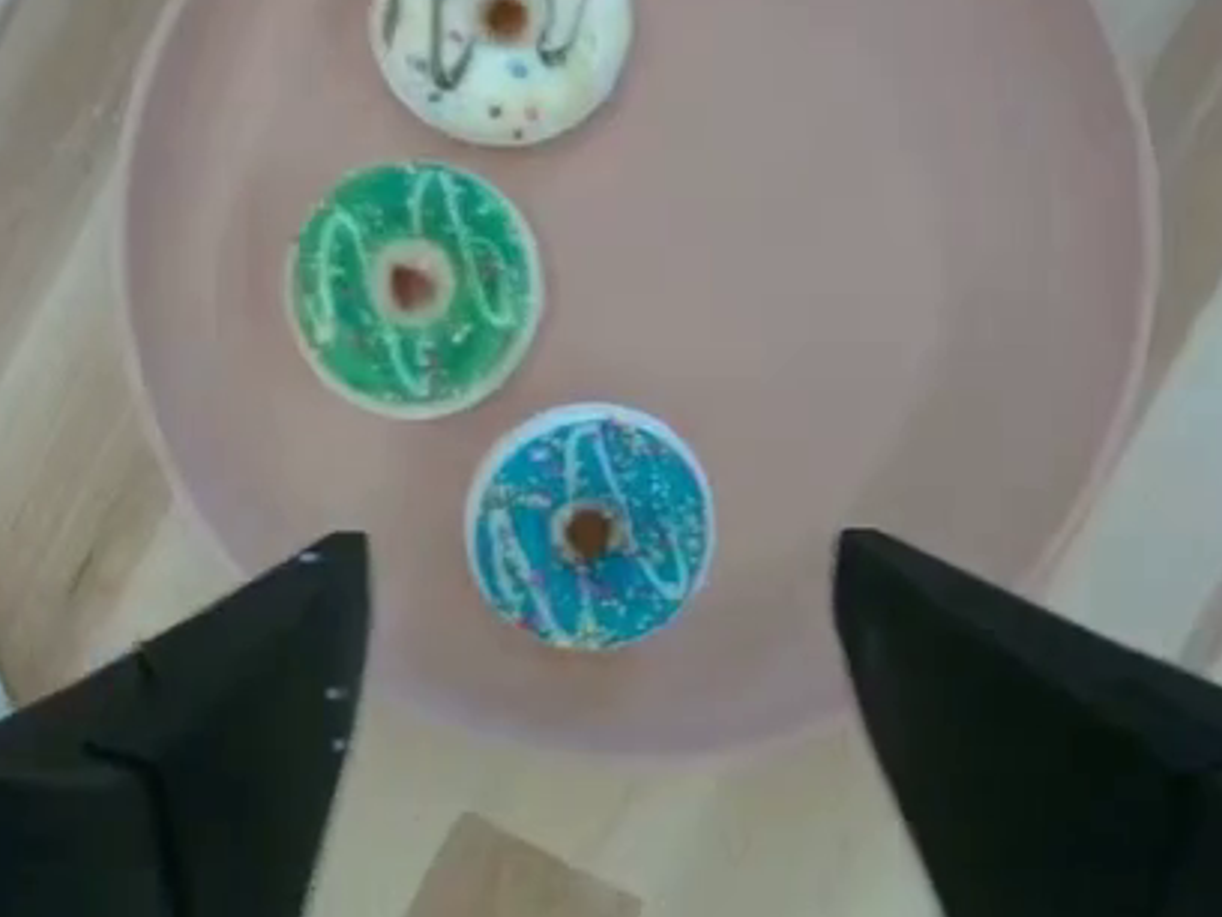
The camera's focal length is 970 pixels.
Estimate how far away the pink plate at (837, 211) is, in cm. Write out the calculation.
Physical size ~ 19.3 cm
Opposite edges: (130, 307), (1148, 307)
Apparent size = 1148 - 130 = 1018 px
Depth = focal length * physical size / apparent size = 970 * 19.3 / 1018 = 18.4 cm
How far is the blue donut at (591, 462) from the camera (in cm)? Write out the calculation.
Physical size ~ 4.7 cm
Opposite edges: (468, 527), (711, 527)
Apparent size = 711 - 468 = 243 px
Depth = focal length * physical size / apparent size = 970 * 4.7 / 243 = 18.8 cm
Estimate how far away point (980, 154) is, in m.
0.19
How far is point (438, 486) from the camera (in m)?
0.20
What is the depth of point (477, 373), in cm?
18.5
